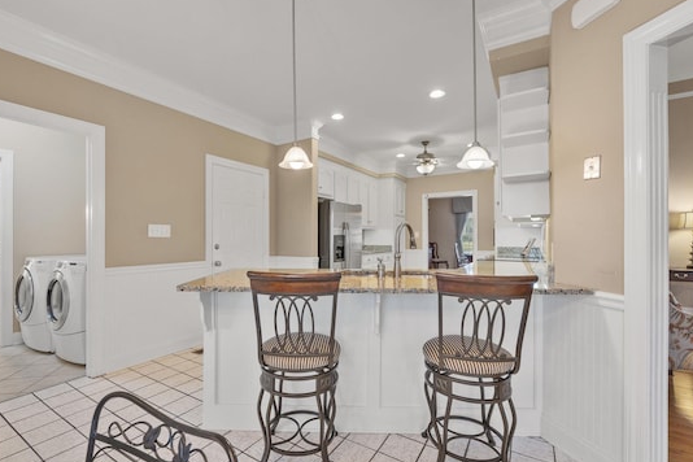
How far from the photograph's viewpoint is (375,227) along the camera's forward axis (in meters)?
6.73

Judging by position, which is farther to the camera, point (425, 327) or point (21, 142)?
point (21, 142)

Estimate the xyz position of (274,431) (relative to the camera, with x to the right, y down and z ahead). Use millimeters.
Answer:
(-402, 1108, 1907)

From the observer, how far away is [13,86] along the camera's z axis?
7.89ft

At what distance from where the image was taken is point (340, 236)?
5.39 metres

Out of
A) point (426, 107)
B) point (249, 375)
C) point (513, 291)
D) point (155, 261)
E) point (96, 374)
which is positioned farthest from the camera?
point (426, 107)

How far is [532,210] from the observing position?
261 cm

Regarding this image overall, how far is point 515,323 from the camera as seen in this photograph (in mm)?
2084

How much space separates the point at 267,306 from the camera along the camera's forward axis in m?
2.11

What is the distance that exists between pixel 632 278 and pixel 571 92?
3.56ft

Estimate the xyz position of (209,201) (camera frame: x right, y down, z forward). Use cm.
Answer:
(-154, -32, 387)

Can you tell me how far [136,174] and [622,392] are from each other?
12.4 ft

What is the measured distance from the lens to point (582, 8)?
1.96m

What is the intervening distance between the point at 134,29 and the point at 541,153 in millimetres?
3056

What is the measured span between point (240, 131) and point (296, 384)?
3217mm

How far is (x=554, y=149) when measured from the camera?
225 centimetres

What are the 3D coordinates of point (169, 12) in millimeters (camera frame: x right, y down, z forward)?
(-1206, -1480, 2363)

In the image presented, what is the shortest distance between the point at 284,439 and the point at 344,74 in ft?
9.77

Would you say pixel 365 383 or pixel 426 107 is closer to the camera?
pixel 365 383

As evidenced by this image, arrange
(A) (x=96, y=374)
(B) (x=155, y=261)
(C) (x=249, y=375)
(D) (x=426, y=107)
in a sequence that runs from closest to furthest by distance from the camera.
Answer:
1. (C) (x=249, y=375)
2. (A) (x=96, y=374)
3. (B) (x=155, y=261)
4. (D) (x=426, y=107)

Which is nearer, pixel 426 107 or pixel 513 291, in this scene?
pixel 513 291

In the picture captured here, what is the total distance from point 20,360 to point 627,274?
15.7 ft

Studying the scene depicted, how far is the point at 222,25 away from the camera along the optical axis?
2522mm
